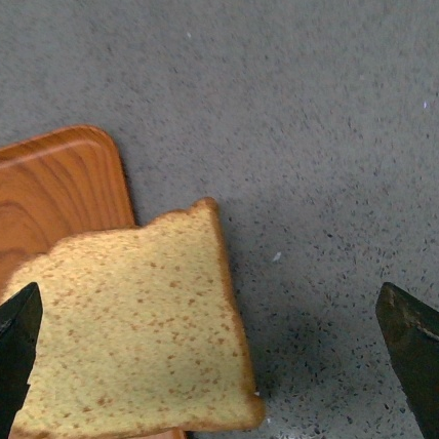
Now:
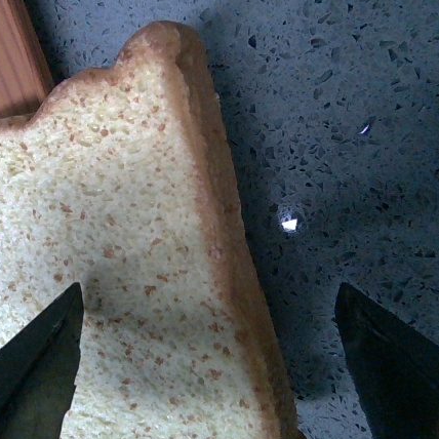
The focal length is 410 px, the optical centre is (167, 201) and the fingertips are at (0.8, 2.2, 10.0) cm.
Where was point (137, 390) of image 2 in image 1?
[176, 360]
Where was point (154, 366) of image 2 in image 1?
[189, 343]
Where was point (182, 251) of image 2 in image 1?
[210, 281]
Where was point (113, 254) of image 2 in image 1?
[175, 285]
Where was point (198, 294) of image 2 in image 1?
[216, 300]
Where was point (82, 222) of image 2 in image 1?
[161, 270]
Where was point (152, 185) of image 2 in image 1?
[199, 253]
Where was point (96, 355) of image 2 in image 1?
[155, 342]
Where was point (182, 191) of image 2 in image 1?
[212, 255]
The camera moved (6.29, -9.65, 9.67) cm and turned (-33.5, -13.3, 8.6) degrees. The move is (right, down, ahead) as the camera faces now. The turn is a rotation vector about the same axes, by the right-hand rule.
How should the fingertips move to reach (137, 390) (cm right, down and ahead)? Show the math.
In image 1: (176, 360)
Lens distortion: small
Corrected for the turn = (176, 360) rotated by (33.5, 13.3, -8.6) degrees = (279, 102)
Shift in y = 102 - 390 = -288 px
Pixels from centre = 102 - 201 = -99 px
Depth = (focal length × move down - pixels from centre × move ahead) / shift = (410 × (-9.65) - (-99) × 9.67) / (-288) = (-3956.5 - (-957.33)) / (-288) = -2999.17 / (-288) = 10.4 cm
Right of the camera = (x - centre x) × depth / focal length = (137 - 167) × 10.4 / 410 = -0.8 cm
Down from the camera = (y - centre y) × depth / focal length = (390 - 201) × 10.4 / 410 = 4.8 cm
Offset = (right, down, depth) - fingertips = (-0.8, 4.8, 10.4) - (0.8, 2.2, 10.0) = (-1.6, 2.6, 0.4) cm
Would closing now pinch that exact spot? no
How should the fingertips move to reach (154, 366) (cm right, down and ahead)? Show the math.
In image 1: (189, 343)
Lens distortion: small
Corrected for the turn = (189, 343) rotated by (33.5, 13.3, -8.6) degrees = (291, 84)
Shift in y = 84 - 366 = -282 px
Pixels from centre = 84 - 201 = -117 px
Depth = (focal length × move down - pixels from centre × move ahead) / shift = (410 × (-9.65) - (-117) × 9.67) / (-282) = (-3956.5 - (-1131.39)) / (-282) = -2825.11 / (-282) = 10.0 cm
Right of the camera = (x - centre x) × depth / focal length = (154 - 167) × 10.0 / 410 = -0.3 cm
Down from the camera = (y - centre y) × depth / focal length = (366 - 201) × 10.0 / 410 = 4.0 cm
Offset = (right, down, depth) - fingertips = (-0.3, 4.0, 10.0) - (0.8, 2.2, 10.0) = (-1.1, 1.8, 0.0) cm
Would closing now pinch that exact spot? maybe
